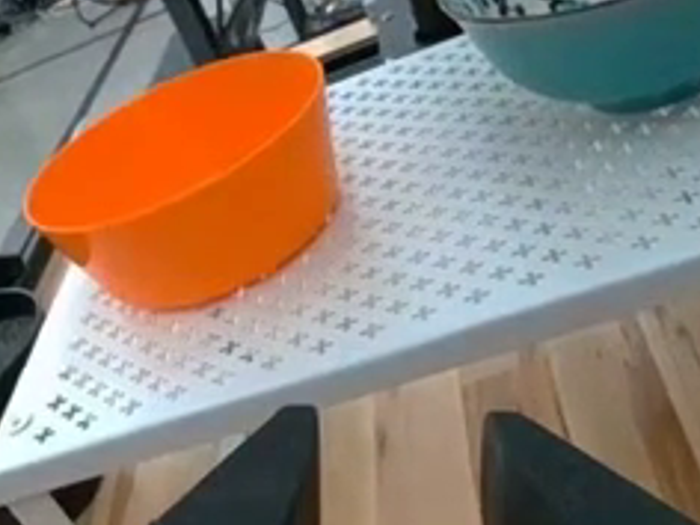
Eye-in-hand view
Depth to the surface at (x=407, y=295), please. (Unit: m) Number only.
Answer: 0.290
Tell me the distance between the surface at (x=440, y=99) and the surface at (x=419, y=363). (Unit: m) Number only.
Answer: 0.156
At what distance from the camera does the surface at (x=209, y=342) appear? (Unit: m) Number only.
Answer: 0.311
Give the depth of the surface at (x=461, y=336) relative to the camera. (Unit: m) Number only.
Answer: 0.268
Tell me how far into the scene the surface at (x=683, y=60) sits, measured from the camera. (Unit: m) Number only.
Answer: 0.286
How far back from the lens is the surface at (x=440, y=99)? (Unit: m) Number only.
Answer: 0.394
